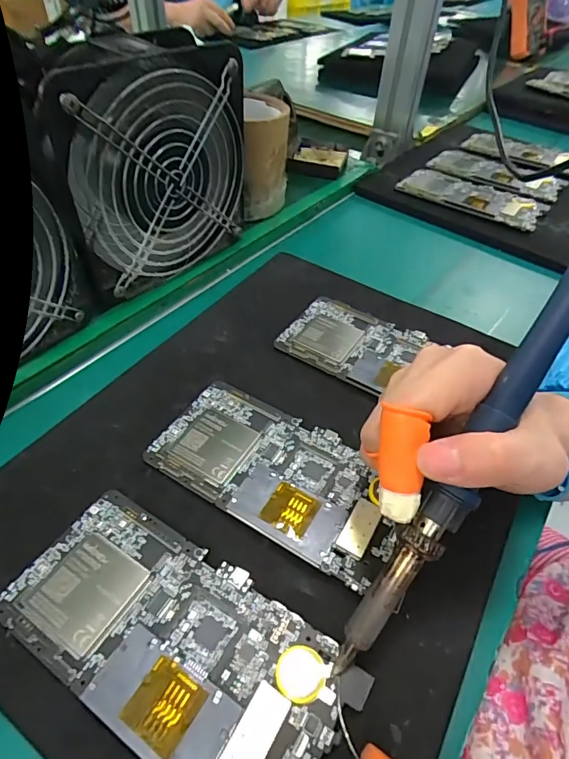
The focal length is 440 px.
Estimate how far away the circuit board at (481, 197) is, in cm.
49.1
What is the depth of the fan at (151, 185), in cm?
32.4
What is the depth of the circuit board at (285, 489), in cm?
24.8
